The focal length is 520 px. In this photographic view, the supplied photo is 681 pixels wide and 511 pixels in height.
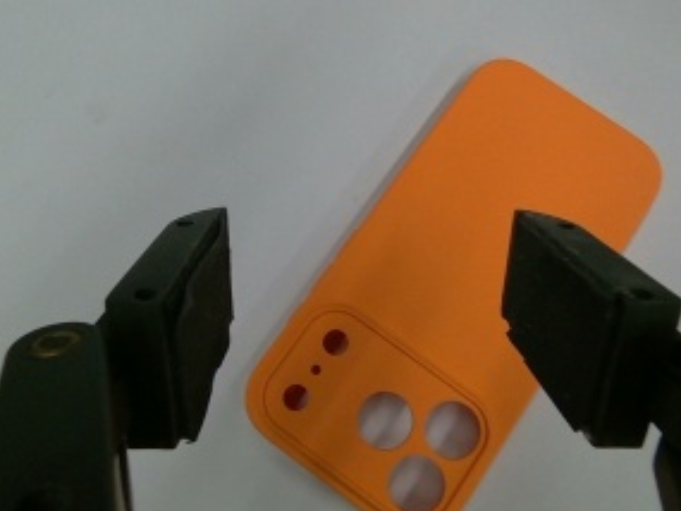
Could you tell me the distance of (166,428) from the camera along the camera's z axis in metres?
0.076

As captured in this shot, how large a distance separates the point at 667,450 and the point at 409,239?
0.107 m

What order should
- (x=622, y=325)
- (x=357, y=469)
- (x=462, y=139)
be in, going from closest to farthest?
(x=622, y=325), (x=357, y=469), (x=462, y=139)

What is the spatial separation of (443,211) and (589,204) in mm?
50

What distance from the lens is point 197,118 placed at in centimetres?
18.8

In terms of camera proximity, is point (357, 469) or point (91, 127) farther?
point (91, 127)

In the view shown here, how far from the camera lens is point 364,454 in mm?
158

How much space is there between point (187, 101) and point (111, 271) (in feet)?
0.219

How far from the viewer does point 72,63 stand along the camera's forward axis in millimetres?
190

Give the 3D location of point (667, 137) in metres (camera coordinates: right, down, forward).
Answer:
(0.122, -0.044, 0.193)

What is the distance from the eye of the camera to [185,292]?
3.10 inches

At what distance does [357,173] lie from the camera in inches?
7.34

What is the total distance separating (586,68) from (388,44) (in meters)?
0.076

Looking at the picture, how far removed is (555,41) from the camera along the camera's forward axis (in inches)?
7.78

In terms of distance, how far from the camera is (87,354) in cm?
6.8

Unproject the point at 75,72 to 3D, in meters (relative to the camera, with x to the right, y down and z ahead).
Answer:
(-0.098, -0.068, 0.189)

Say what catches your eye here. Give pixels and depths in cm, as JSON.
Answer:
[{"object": "case", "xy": [464, 309], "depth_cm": 16.7}]

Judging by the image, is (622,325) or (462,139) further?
(462,139)
